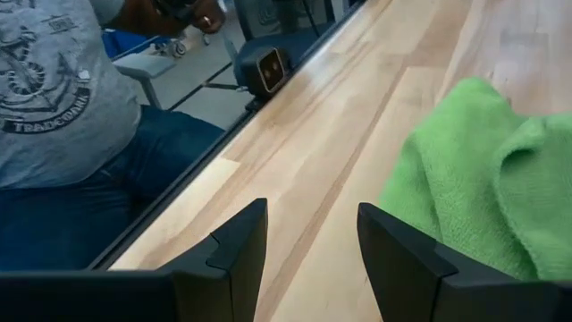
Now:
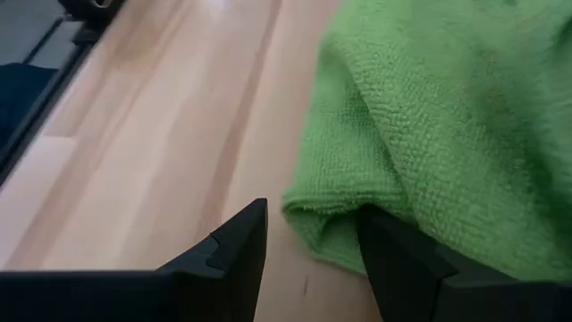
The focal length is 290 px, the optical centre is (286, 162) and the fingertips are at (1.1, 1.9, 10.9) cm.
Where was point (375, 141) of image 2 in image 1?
[428, 198]
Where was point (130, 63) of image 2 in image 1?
[278, 126]
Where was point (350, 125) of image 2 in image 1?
[415, 187]
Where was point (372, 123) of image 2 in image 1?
[428, 188]
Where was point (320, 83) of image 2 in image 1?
[401, 160]
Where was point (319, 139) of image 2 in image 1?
[395, 187]
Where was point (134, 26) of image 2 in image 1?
[285, 105]
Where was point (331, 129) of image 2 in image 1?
[403, 186]
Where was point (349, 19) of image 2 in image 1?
[426, 127]
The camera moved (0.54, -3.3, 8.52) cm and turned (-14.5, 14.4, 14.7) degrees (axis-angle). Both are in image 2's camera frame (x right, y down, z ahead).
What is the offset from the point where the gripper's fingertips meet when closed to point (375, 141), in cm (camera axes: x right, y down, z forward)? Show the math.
Same point in image 1: (428, 198)
Lens distortion: small
Corrected for the turn = (428, 198) rotated by (14.5, -14.4, -14.7) degrees = (343, 99)
Shift in y = 99 − 141 = -42 px
Pixels from centre = 99 − 162 = -63 px
Depth = (focal length × move down − pixels from centre × move ahead) / shift = (290 × (-3.3) − (-63) × 8.52) / (-42) = (-957 − (-536.76)) / (-42) = -420.24 / (-42) = 10.0 cm
Right of the camera = (x − centre x) × depth / focal length = (375 − 286) × 10.0 / 290 = 3.1 cm
Down from the camera = (y − centre y) × depth / focal length = (141 − 162) × 10.0 / 290 = -0.7 cm
Offset = (right, down, depth) − fingertips = (3.1, -0.7, 10.0) − (1.1, 1.9, 10.9) = (2.0, -2.6, -0.9) cm
Between the fingers? no
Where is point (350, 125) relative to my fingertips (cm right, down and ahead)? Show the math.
Same point in image 1: (415, 187)
Lens distortion: small
Corrected for the turn = (415, 187) rotated by (14.5, -14.4, -14.7) degrees = (330, 91)
Shift in y = 91 − 125 = -34 px
Pixels from centre = 91 − 162 = -71 px
Depth = (focal length × move down − pixels from centre × move ahead) / shift = (290 × (-3.3) − (-71) × 8.52) / (-34) = (-957 − (-604.92)) / (-34) = -352.08 / (-34) = 10.4 cm
Right of the camera = (x − centre x) × depth / focal length = (350 − 286) × 10.4 / 290 = 2.3 cm
Down from the camera = (y − centre y) × depth / focal length = (125 − 162) × 10.4 / 290 = -1.3 cm
Offset = (right, down, depth) − fingertips = (2.3, -1.3, 10.4) − (1.1, 1.9, 10.9) = (1.2, -3.2, -0.5) cm
Between the fingers? no
